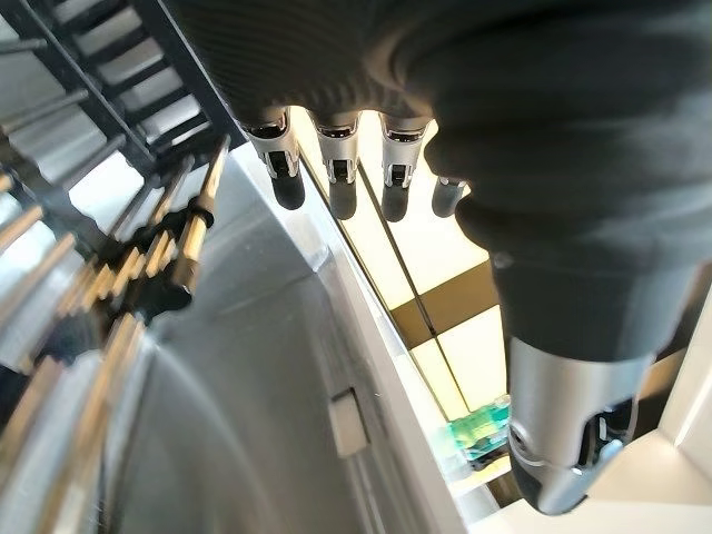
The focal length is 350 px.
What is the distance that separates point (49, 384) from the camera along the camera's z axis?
0.107m

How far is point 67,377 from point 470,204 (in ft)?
0.429

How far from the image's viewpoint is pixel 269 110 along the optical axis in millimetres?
93

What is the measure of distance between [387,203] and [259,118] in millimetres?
71

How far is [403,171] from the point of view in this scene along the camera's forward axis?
155 mm

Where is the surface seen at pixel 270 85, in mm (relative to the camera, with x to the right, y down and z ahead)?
(-21, -45, 78)

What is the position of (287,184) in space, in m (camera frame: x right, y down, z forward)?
(-0.034, -0.045, 0.153)

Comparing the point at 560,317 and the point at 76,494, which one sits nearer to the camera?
the point at 560,317

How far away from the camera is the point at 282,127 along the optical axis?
0.119 m

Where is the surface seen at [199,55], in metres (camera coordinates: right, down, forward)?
(-0.033, -0.046, 0.069)

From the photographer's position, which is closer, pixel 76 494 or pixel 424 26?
pixel 424 26

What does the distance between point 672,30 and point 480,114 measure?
0.022 meters

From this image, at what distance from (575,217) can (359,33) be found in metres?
0.045

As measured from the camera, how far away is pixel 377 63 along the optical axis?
0.200ft

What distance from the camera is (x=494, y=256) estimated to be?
0.061 metres

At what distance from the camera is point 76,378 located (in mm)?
112

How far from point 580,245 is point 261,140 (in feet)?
0.360

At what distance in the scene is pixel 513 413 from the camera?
85 millimetres

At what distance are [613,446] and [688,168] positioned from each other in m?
0.058

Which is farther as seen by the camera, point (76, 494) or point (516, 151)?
point (76, 494)

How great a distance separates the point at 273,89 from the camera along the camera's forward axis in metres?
0.080
